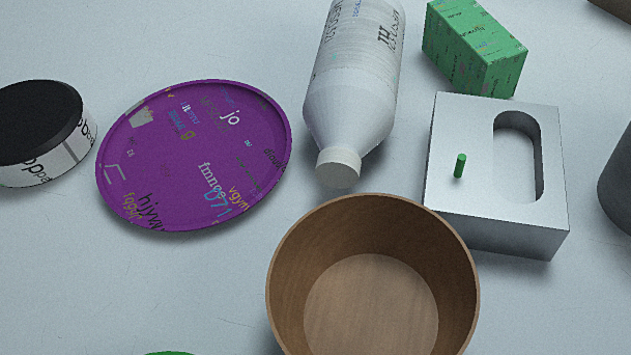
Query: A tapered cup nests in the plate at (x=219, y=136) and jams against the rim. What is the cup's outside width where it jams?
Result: 13.7 cm.
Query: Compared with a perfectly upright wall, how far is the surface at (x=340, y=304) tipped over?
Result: 90 degrees.
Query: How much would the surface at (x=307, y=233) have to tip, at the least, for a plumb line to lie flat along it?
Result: 10 degrees.
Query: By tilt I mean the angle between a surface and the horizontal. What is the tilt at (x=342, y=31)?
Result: 21 degrees.
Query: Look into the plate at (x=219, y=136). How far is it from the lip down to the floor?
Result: 0.8 cm.
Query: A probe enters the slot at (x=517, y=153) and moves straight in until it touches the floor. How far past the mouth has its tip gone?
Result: 1.9 cm.
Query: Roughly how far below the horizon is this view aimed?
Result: 55 degrees.
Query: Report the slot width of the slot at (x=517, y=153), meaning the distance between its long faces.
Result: 3.3 cm.
